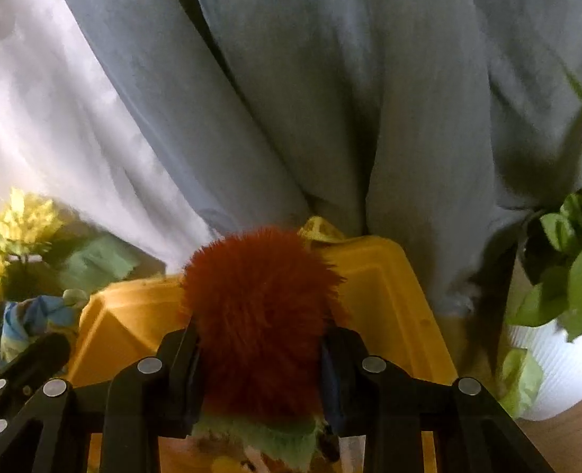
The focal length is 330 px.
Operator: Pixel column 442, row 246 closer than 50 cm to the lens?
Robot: yes
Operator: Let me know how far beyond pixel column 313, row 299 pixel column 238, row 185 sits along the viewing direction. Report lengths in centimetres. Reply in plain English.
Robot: by 16.5 cm
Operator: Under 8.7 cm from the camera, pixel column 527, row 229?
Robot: no
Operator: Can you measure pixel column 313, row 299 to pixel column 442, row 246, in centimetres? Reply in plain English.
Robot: roughly 20.6 cm
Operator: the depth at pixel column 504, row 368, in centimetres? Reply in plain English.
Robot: 16.6 cm, roughly.
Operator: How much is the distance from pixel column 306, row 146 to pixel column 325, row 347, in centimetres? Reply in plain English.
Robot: My estimate is 19.1 cm.
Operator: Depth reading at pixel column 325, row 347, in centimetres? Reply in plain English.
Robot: Looks like 9.0 cm.
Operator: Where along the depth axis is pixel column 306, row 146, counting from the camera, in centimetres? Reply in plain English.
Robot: The camera is 25.1 cm from pixel column 306, row 146.
